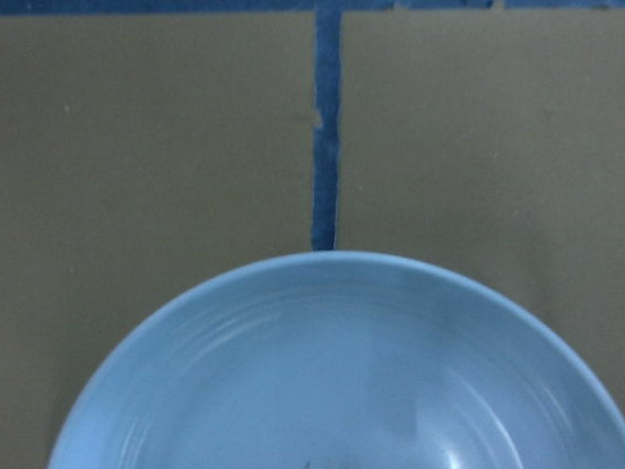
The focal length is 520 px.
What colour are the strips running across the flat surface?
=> Dark blue
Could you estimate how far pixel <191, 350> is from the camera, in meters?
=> 0.177 meters
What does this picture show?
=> A shiny, round dish, partly cut off at the bottom of the view, sits on a brownish-grey surface marked with strips of tape or painted lines.
